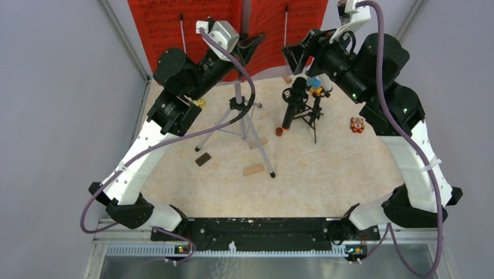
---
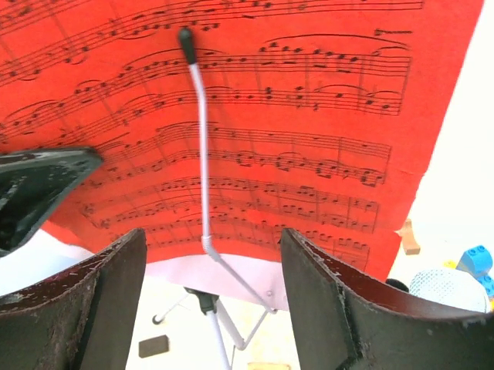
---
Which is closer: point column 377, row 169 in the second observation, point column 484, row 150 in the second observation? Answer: Comparing point column 377, row 169 in the second observation with point column 484, row 150 in the second observation, the nearer to the camera is point column 377, row 169 in the second observation.
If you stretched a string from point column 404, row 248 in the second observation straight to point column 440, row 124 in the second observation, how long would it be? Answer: The vector from point column 404, row 248 in the second observation to point column 440, row 124 in the second observation has a length of 66.4 cm.
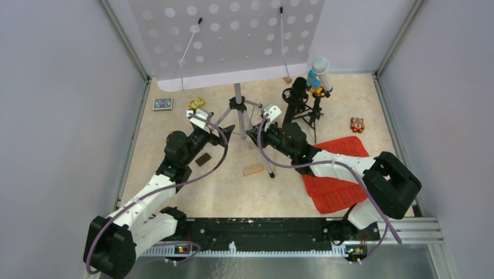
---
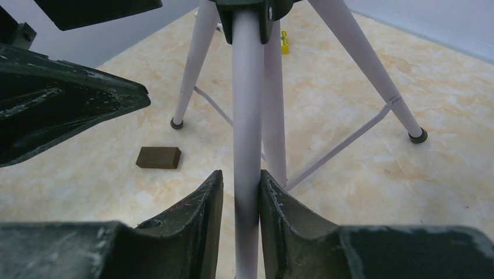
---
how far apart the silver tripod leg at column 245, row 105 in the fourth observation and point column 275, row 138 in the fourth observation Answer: As the crow flies, the silver tripod leg at column 245, row 105 in the fourth observation to point column 275, row 138 in the fourth observation is 9.8 cm.
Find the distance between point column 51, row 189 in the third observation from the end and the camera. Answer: From the look of it, point column 51, row 189 in the third observation from the end is 16.4 cm from the camera.
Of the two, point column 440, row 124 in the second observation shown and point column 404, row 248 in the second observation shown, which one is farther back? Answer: As for point column 440, row 124 in the second observation shown and point column 404, row 248 in the second observation shown, the farther away is point column 404, row 248 in the second observation shown.
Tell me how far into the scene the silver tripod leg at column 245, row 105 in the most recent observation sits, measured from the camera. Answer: The camera sees the silver tripod leg at column 245, row 105 in the most recent observation at a depth of 10.6 cm.
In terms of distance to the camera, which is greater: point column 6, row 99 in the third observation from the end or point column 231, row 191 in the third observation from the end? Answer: Given point column 6, row 99 in the third observation from the end and point column 231, row 191 in the third observation from the end, the farther one from the lens is point column 231, row 191 in the third observation from the end.
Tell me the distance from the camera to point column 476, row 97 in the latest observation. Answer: The camera depth at point column 476, row 97 in the latest observation is 35.8 cm.
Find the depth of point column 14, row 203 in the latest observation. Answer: Measured from the camera, point column 14, row 203 in the latest observation is 37.6 cm away.
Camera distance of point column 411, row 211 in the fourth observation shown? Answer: From the lens, point column 411, row 211 in the fourth observation shown is about 28.8 cm away.
